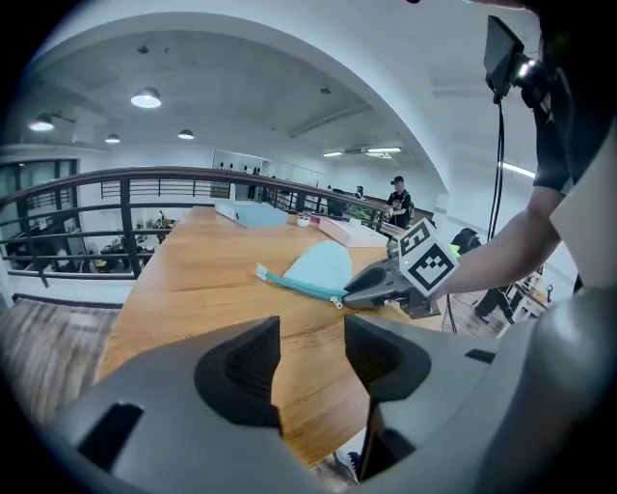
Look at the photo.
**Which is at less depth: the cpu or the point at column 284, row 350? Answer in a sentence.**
I can't spot any cpu.

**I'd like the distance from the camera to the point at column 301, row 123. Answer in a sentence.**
As far as I can tell, the point at column 301, row 123 is 4263 mm from the camera.

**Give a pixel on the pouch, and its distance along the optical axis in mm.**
column 323, row 266, 338 mm

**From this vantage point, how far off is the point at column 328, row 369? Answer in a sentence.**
Relative to the camera, the point at column 328, row 369 sits at a depth of 148 mm.

